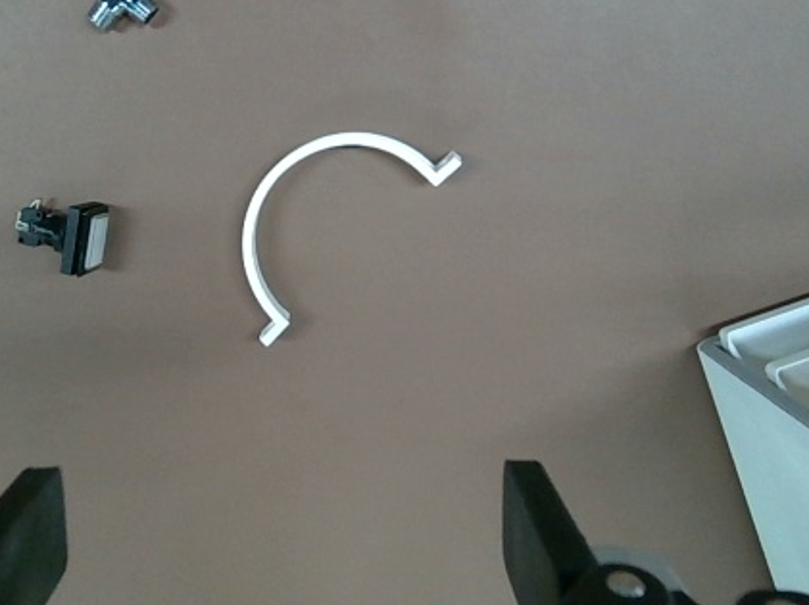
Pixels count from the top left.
State the distance between the gripper fingertips and the white curved clip. No need to be exact.
About 0.39 m.
